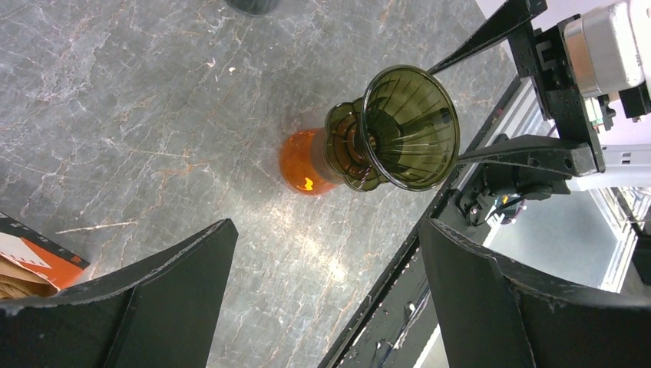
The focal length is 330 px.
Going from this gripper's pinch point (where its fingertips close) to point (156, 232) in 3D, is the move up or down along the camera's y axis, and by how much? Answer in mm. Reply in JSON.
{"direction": "down", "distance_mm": 34}

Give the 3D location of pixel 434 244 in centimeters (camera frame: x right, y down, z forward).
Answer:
(4.1, 2.3, 12.9)

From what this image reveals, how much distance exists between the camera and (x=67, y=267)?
0.27m

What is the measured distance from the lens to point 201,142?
38.9 centimetres

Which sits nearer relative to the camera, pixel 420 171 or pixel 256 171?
pixel 420 171

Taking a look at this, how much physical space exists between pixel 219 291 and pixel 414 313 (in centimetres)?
45.5

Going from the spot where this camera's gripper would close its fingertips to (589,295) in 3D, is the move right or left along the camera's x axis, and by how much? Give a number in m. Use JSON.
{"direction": "right", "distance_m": 0.054}

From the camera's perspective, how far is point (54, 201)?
319 millimetres

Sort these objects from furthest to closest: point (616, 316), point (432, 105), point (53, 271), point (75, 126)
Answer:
point (75, 126)
point (432, 105)
point (53, 271)
point (616, 316)

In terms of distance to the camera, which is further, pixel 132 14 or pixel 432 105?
pixel 132 14

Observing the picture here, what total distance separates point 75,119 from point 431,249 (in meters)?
0.37

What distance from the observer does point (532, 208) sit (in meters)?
0.69

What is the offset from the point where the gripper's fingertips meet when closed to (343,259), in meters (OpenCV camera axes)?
(0.020, 0.087, 0.319)

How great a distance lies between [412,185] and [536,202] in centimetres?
56.8

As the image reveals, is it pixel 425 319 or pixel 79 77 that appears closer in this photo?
pixel 79 77

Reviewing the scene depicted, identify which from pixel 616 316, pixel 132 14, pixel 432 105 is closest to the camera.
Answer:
pixel 616 316

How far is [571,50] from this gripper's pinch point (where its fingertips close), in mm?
164

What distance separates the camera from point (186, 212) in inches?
14.79

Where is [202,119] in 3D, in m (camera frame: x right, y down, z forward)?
(-0.152, -0.078, 0.391)

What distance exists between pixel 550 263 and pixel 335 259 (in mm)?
530

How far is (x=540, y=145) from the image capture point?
259 millimetres

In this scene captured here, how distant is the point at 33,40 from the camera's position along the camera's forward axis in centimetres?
32.1

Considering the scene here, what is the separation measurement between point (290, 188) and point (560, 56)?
313 millimetres

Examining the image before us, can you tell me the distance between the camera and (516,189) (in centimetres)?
55.8

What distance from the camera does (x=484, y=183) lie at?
608mm

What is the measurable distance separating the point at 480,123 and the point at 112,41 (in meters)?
0.60

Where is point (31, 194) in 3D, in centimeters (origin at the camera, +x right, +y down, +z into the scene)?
(-28.4, 0.9, 31.2)
